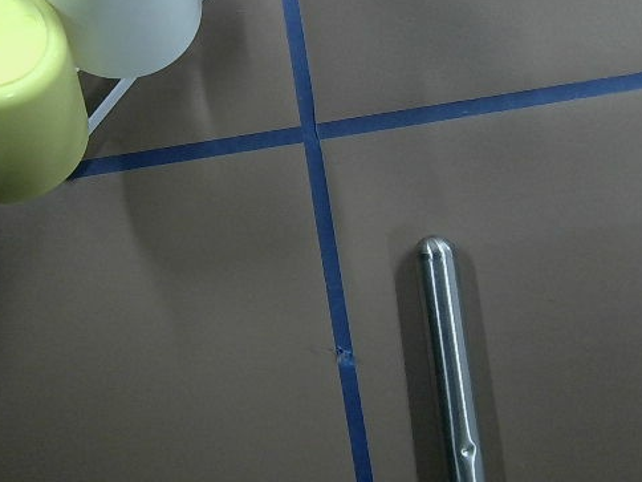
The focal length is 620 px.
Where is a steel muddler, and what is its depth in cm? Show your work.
Location: (452, 363)
Edge pixels: (435, 362), (468, 357)
Size in the image = sqrt((468 - 435)^2 + (362 - 357)^2) = 33 px
True size: about 1.9 cm
Distance = focal length * true size / size in the image = 620 * 1.9 / 33 = 35.7 cm
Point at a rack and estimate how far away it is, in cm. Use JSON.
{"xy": [110, 102], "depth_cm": 36.4}
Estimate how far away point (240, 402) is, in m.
0.366
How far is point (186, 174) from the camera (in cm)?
36.9
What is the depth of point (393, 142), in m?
0.366
